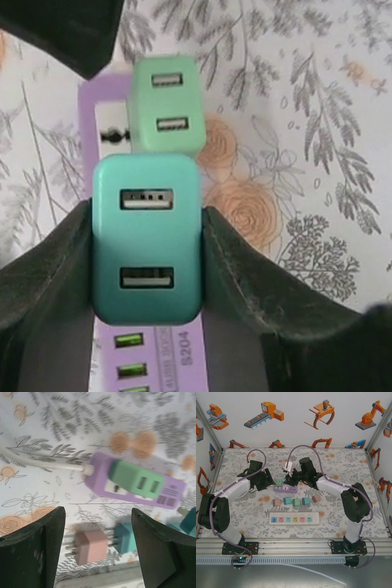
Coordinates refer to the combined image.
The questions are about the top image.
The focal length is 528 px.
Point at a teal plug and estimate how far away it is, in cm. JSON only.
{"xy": [145, 192], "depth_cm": 12.3}
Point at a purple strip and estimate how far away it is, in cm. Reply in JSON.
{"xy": [150, 385], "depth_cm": 22.0}
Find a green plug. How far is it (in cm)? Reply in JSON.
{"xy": [166, 104], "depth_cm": 20.4}
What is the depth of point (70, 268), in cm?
9.8
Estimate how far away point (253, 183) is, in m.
0.280
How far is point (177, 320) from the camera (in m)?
0.122
